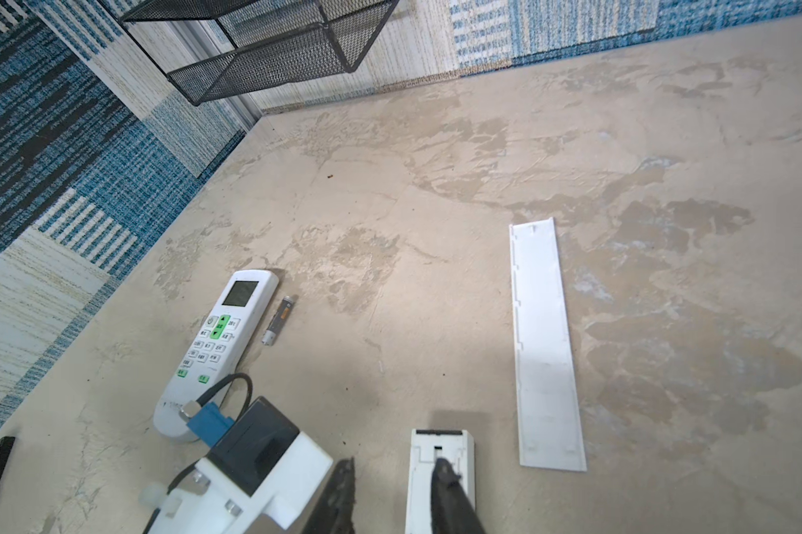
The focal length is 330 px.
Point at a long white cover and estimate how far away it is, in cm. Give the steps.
Location: (544, 349)
Endpoints: (522, 224), (553, 469)
Apparent size = √((553 − 522)² + (469 − 224)²) = 247 px
Physical size ≈ 14.9 cm
Depth = focal length × physical size ÷ apparent size = 330 × 14.9 ÷ 247 = 19.9 cm
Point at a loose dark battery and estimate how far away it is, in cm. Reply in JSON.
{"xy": [280, 317], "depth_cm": 29.0}
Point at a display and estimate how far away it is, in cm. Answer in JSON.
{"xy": [241, 294], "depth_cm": 31.4}
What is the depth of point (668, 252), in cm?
19.3
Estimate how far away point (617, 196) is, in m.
0.225
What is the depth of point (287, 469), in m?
0.146
